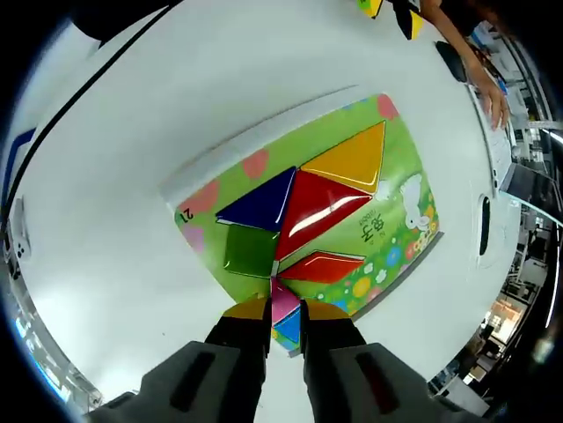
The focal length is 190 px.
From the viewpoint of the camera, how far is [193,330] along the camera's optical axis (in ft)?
0.490

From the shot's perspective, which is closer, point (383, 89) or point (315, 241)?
point (315, 241)

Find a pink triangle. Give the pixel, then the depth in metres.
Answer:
(282,301), 0.124 metres

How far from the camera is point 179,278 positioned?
0.463 feet

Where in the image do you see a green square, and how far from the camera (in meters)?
[249,249], 0.121 meters

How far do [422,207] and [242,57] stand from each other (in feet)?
0.749

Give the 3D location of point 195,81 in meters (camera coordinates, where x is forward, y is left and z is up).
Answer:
(0.121, 0.080, 0.118)

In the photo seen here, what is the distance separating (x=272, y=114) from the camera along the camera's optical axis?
138mm

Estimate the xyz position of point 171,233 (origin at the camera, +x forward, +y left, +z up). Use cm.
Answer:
(13.6, 9.6, -1.7)

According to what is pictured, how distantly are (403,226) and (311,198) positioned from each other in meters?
0.096

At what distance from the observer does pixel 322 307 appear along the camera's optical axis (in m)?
0.097

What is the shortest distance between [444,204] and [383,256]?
0.145 meters

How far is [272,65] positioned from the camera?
131 mm

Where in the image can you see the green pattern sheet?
[387, 231]

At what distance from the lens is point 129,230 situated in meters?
0.128

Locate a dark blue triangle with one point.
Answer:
(262, 200)

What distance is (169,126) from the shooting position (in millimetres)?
124

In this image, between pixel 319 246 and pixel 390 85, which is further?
pixel 390 85

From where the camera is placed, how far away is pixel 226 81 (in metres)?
0.126

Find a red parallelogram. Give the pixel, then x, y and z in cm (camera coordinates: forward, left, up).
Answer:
(323, 266), at (13.3, -2.8, -3.9)

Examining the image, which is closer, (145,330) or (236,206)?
(236,206)

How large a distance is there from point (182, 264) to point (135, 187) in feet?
0.269

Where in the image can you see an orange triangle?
(354, 161)
